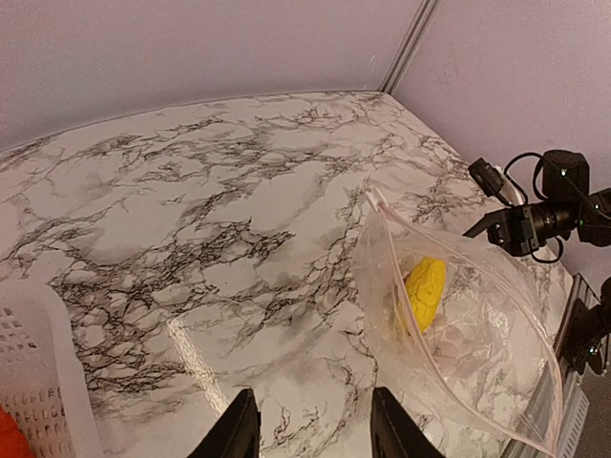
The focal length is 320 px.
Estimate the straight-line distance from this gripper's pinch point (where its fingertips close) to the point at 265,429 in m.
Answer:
0.196

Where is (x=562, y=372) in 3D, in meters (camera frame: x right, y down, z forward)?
(0.418, 0.228, 0.390)

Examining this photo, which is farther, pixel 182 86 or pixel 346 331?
pixel 182 86

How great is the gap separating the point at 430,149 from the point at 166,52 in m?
0.577

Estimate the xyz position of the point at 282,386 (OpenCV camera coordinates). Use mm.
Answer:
(-27, 141, 276)

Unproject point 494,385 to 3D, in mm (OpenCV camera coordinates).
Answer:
(236, 194, 341)

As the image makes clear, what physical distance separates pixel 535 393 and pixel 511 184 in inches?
11.96

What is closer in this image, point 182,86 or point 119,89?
point 119,89

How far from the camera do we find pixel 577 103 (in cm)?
49.9

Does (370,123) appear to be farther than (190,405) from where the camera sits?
Yes

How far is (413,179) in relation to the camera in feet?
1.883

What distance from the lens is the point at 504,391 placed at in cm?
33.8

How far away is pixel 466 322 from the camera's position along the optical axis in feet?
1.287

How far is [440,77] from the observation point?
74.1 cm

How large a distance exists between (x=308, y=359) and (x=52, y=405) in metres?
0.248

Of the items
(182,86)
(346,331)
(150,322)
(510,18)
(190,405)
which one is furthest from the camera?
(510,18)

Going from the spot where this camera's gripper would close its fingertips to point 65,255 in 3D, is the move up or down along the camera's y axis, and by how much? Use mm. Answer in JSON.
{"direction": "up", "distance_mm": 32}

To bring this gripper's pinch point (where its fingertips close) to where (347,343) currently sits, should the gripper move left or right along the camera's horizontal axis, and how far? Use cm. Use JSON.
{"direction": "right", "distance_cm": 3.6}

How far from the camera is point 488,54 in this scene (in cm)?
62.0

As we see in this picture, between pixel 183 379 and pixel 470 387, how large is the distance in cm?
32.1

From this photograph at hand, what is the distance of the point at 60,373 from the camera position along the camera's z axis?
0.134 meters

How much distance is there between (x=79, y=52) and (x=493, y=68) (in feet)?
2.760

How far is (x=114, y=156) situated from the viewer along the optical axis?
382 mm

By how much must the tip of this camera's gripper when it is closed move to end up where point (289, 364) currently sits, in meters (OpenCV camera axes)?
(-0.022, 0.071, 0.199)

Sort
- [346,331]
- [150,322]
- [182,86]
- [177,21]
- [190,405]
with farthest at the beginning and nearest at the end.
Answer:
1. [182,86]
2. [177,21]
3. [346,331]
4. [150,322]
5. [190,405]

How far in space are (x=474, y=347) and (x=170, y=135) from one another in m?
0.530

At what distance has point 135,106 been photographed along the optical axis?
1.509ft
